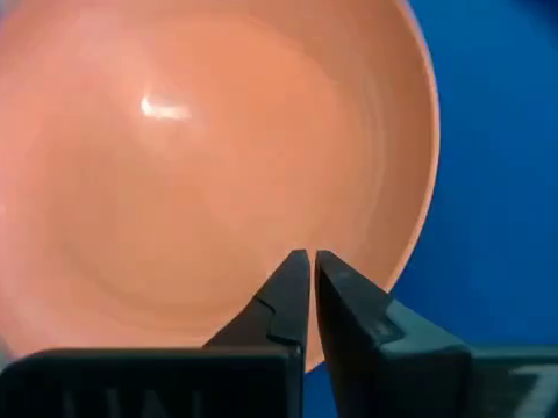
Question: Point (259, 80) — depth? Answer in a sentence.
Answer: Point (259, 80) sits about 20.1 centimetres away.

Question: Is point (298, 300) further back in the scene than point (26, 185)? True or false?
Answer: False

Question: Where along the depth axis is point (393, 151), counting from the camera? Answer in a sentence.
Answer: I'd estimate 17.4 centimetres.

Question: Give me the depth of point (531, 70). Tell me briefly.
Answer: Estimated at 18.9 centimetres.

